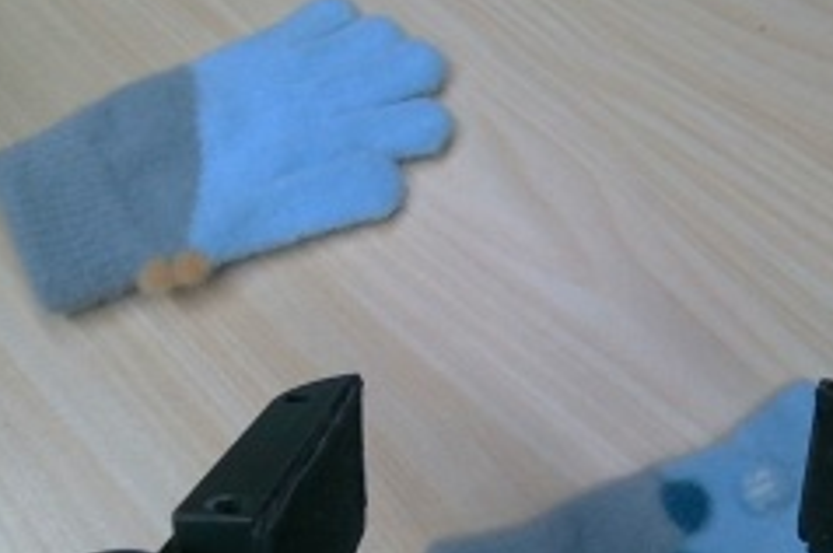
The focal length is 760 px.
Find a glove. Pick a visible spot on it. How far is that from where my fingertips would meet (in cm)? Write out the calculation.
Where the fingertips would meet: at (569, 429), depth ≈ 11.2 cm
Glove: at (236, 155), depth ≈ 22.3 cm
Ahead = object depth − fingertip depth = 22.3 − 11.2 = 11.1 cm
Right of the fingertips ≈ -8.9 cm
Down from the fingertips ≈ -7.2 cm
Straight-line distance = √(ahead² + right² + down²) = √(11.1² + (-8.9)² + (-7.2)²) = 15.9 cm
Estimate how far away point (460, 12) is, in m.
0.257
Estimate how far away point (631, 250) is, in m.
0.223
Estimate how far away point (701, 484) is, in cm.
18.5
